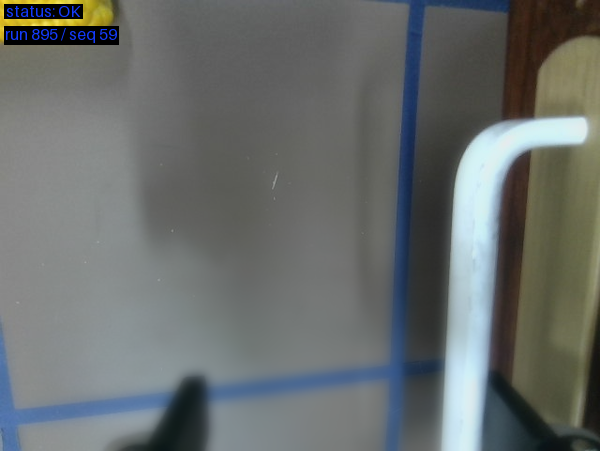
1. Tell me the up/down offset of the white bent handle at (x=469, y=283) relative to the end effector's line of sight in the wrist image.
0.044 m up
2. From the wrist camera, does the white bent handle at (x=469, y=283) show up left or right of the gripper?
Right
